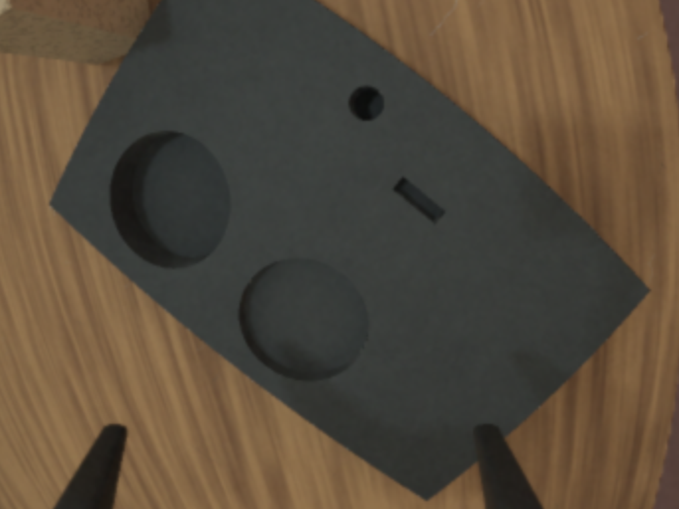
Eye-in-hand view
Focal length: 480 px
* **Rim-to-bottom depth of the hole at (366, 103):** 1.7 cm
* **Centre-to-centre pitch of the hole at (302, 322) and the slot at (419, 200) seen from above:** 6.2 cm
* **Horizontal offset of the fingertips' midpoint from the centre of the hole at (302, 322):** 1.3 cm
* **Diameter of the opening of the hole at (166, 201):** 5.3 cm
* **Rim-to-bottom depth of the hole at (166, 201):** 1.8 cm
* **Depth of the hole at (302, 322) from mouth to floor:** 0.7 cm
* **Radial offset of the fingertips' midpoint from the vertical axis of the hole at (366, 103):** 8.3 cm
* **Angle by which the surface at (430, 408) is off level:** 0°
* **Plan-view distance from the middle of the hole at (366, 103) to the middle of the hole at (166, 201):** 8.3 cm
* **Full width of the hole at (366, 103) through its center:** 1.2 cm
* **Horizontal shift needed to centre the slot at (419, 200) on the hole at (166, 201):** 9.4 cm
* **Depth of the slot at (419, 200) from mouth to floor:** 0.8 cm
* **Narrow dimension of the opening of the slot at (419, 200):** 0.6 cm
